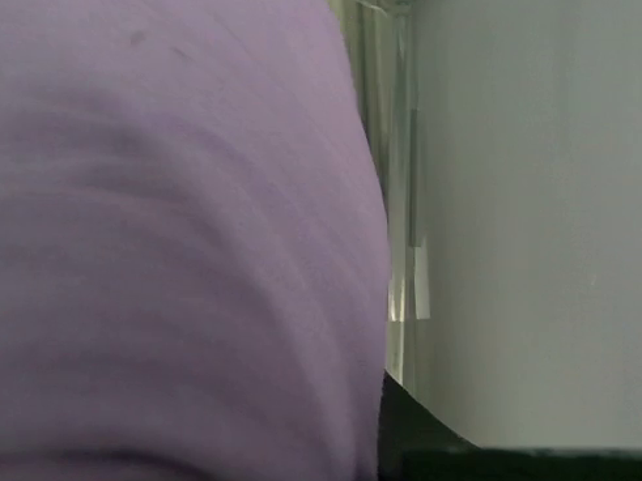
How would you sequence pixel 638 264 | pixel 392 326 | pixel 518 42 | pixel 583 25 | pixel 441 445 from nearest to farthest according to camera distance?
pixel 441 445 → pixel 638 264 → pixel 583 25 → pixel 518 42 → pixel 392 326

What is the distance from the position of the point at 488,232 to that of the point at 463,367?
0.331 feet

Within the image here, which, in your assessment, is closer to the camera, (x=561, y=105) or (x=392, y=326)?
(x=561, y=105)

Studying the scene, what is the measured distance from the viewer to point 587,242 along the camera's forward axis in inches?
11.06

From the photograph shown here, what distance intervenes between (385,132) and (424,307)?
5.36 inches

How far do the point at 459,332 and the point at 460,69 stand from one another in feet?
0.617

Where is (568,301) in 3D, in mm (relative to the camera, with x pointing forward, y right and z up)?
(292, 146, -36)

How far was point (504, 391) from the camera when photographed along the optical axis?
335 mm

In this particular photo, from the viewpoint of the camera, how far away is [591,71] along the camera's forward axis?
279 mm

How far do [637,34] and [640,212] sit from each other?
92 mm

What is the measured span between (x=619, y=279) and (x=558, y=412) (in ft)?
0.306

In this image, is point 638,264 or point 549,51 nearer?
point 638,264

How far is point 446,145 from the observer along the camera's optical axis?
37.7cm

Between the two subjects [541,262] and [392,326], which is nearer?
[541,262]

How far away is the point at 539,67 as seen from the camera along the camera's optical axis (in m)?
0.309

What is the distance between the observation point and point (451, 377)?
37.2 centimetres

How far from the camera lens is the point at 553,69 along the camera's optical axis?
0.300 m

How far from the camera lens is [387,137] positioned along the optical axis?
392 millimetres

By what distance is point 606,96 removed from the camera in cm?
27.2

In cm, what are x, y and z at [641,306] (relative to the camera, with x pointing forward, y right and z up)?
(25.4, 16.7, -3.4)

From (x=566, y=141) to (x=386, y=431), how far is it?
269 mm

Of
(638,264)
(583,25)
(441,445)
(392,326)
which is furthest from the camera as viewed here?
(392,326)

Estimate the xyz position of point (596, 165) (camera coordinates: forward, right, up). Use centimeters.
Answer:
(27.6, 15.3, 4.2)
